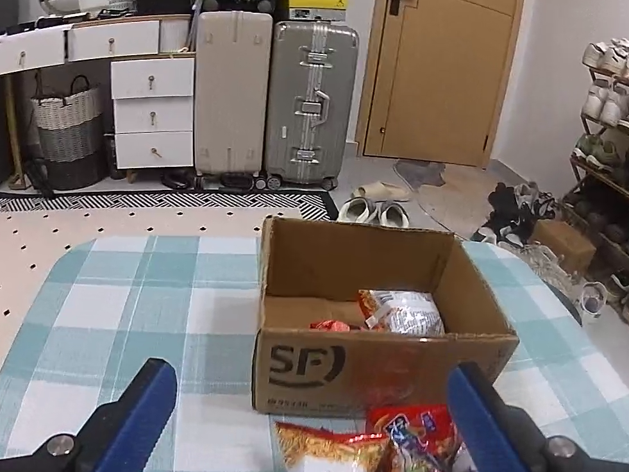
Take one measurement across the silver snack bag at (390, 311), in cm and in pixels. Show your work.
Actual size ≈ 8.1 cm
Edge pixels: (360, 309), (439, 316)
Size in pixels = √((439 - 360)² + (316 - 309)²) = 79 px
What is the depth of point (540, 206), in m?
1.74
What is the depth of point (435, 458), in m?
0.24
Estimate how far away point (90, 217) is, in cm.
139.3
